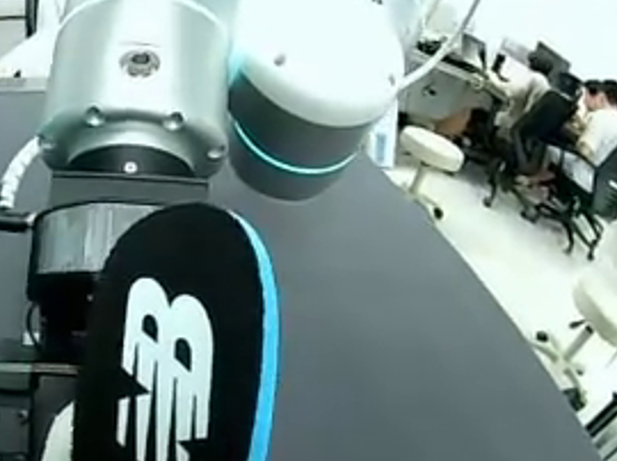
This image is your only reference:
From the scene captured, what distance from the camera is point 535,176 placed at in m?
3.368

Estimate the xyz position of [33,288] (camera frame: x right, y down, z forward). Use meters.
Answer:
(-0.091, 0.017, 0.141)

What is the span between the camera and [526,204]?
11.347 ft

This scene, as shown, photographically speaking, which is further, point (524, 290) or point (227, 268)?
point (524, 290)

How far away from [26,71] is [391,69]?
211.8cm

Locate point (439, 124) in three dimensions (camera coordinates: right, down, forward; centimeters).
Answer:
(101.0, -82.2, 352.5)

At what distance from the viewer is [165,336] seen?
114 millimetres

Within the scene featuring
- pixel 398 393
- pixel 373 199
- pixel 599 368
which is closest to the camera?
pixel 398 393

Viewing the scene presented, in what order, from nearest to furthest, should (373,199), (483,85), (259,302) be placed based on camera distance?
1. (259,302)
2. (373,199)
3. (483,85)

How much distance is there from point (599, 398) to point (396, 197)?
6.046ft

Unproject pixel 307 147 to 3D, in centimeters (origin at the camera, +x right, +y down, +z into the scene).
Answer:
(0.1, -5.4, 31.1)

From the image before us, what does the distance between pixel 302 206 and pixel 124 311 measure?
43.2cm

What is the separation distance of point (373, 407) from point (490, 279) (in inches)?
85.61

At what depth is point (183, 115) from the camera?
0.209 m

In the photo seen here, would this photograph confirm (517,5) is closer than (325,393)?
No

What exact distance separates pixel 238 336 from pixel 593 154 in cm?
357.2

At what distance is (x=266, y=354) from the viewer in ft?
0.331

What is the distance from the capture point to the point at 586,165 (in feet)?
9.742

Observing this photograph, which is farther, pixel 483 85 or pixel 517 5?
pixel 517 5

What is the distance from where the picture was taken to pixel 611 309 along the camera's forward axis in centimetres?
160.1

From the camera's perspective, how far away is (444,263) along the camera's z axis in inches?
21.92

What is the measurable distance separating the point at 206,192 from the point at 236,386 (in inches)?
4.90

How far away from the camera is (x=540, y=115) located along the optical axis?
2.887 m
